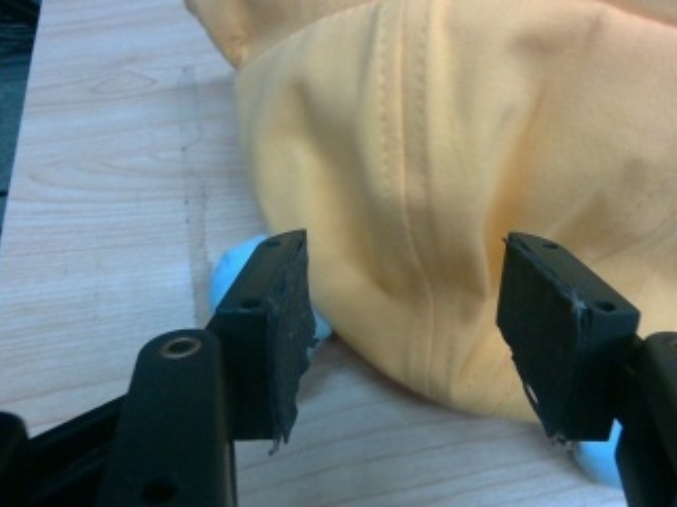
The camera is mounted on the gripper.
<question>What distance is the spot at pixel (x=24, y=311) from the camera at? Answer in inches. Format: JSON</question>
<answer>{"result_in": 7.0}</answer>
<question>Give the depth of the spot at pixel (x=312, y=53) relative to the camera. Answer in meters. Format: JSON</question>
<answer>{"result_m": 0.135}</answer>
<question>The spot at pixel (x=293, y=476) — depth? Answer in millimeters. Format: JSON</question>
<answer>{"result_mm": 147}</answer>
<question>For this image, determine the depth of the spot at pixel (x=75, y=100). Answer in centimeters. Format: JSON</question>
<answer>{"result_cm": 23.3}</answer>
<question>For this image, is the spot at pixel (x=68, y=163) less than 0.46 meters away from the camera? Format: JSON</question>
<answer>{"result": true}</answer>
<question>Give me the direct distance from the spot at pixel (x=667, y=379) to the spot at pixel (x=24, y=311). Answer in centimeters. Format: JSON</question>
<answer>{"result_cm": 20.2}</answer>
